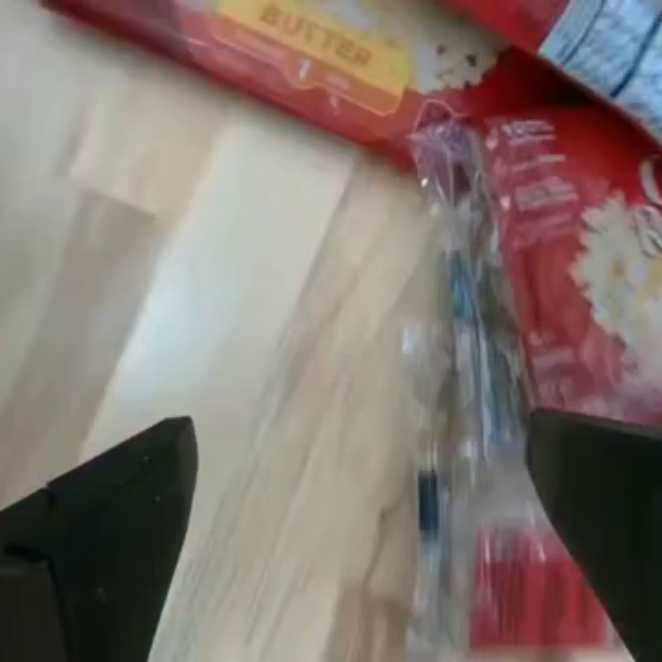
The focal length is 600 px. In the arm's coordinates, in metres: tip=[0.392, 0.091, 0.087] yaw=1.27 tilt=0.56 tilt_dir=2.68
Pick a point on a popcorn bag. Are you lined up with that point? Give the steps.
Popcorn bag: at (319, 45)
Spot straight below the gripper: (314, 447)
Gap right in the image ~ 0.000 m
Gap up in the image ~ 0.124 m
Image right, in the arm's axes = (cos(yaw), sin(yaw)) = (cos(1.27), sin(1.27)) = (0.296, 0.955)
Image up, in the arm's axes = (-sin(yaw), cos(yaw)) = (-0.955, 0.296)
Move = gap right * image right + gap up * image up = 0.000 * (0.296, 0.955) + 0.124 * (-0.955, 0.296) = (-0.118, 0.037) m
New position = tip + move = (0.392, 0.091) + (-0.118, 0.037) = (0.274, 0.128) m
Distance to move = sqrt((-0.118)**2 + 0.037**2) = 0.124 m
Lined up (within 0.02 m)? 0.124 >= 0.02, so no
